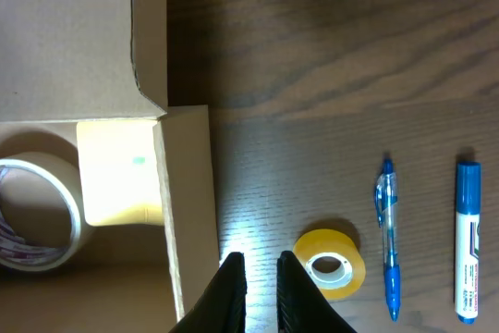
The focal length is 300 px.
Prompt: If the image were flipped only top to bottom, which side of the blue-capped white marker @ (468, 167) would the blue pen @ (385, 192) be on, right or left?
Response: Left.

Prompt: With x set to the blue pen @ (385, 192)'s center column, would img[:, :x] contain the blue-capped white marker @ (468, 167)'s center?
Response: No.

